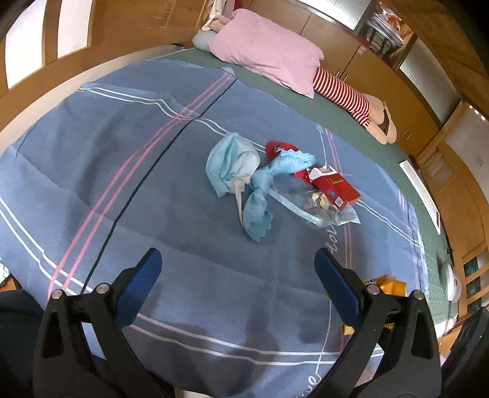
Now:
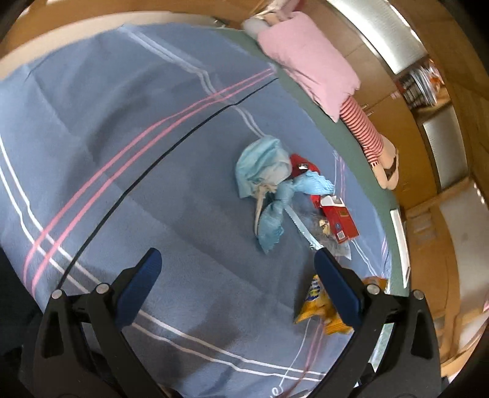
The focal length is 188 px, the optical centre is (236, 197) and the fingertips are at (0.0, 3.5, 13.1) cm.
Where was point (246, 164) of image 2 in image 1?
[215, 165]
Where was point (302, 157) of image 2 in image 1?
[278, 141]
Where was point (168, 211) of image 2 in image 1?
[153, 226]
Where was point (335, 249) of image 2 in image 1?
[339, 217]
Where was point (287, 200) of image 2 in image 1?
[265, 185]
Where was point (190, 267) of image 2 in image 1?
[183, 270]
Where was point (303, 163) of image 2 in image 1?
[279, 146]
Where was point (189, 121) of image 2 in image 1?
[157, 146]
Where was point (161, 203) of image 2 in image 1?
[146, 221]
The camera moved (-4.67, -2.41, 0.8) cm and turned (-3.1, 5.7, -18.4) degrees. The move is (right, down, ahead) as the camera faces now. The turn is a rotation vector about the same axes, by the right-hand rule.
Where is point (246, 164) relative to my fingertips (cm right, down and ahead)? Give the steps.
Match in image 1: (215, 165)
Lens distortion: small
Without the rotation = (215, 165) rotated by (3.1, -5.7, 18.4) degrees = (209, 146)
Disparity in x = 209 − 246 = -37 px
Pixels from centre = 209 − 236 = -27 px
Depth = (focal length × move right − pixels from centre × move ahead) ÷ disparity = (188 × (-4.67) − (-27) × 0.8) ÷ (-37) = (-877.96 − (-21.6)) ÷ (-37) = -856.36 ÷ (-37) = 23.1 cm
Right of the camera = (x − centre x) × depth ÷ focal length = (246 − 236) × 23.1 ÷ 188 = 1.2 cm
Down from the camera = (y − centre y) × depth ÷ focal length = (164 − 197) × 23.1 ÷ 188 = -4.1 cm
From the fingertips = (right, down, depth) − fingertips = (1.2, -4.1, 23.1) − (0.0, 3.5, 13.1) = (1.2, -7.6, 10.0) cm
Between the fingers? no
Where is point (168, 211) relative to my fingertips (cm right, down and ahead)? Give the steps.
Match in image 1: (153, 226)
Lens distortion: too large to triangulate
Depth by eye ≈ 17.1 cm
Right of the camera ≈ -6.5 cm
Down from the camera ≈ 1.4 cm
From the fingertips = (right, down, depth) − fingertips = (-6.5, 1.4, 17.1) − (0.0, 3.5, 13.1) = (-6.5, -2.1, 4.0) cm
Between the fingers? no
